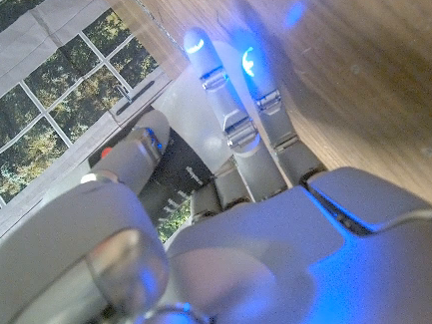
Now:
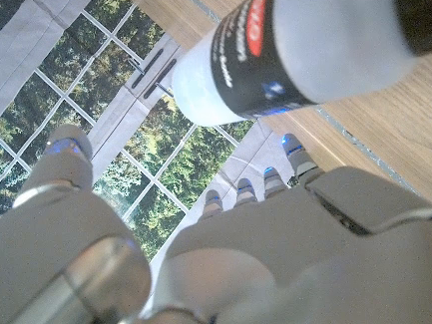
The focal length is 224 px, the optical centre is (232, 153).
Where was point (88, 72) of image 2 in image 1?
[74, 92]
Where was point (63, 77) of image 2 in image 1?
[47, 93]
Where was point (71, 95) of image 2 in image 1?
[52, 112]
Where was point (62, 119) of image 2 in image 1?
[37, 135]
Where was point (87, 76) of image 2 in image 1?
[72, 96]
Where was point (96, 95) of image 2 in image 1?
[78, 116]
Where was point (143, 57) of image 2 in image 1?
[132, 86]
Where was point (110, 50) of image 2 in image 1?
[100, 74]
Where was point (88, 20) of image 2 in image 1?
[84, 42]
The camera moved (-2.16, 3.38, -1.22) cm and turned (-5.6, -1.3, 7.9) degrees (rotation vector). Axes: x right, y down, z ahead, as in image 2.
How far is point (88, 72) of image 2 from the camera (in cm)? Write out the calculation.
In image 1: (74, 92)
Lens distortion: small, but non-square pixels can throw off triangulation
Depth by eye ≈ 37.7 cm
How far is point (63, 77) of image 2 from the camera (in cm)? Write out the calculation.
In image 1: (47, 93)
Lens distortion: small, but non-square pixels can throw off triangulation
Depth by eye ≈ 37.4 cm
